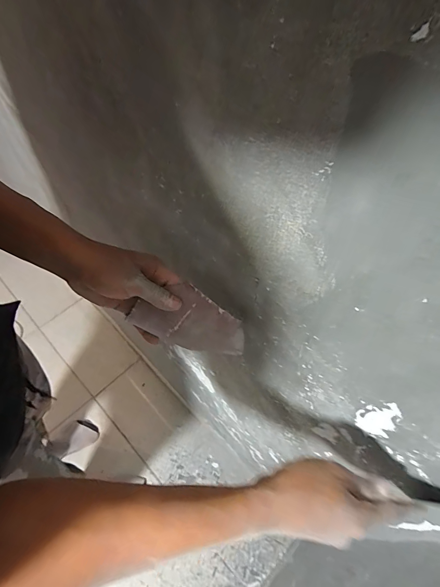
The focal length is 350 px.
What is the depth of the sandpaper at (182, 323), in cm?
41.6
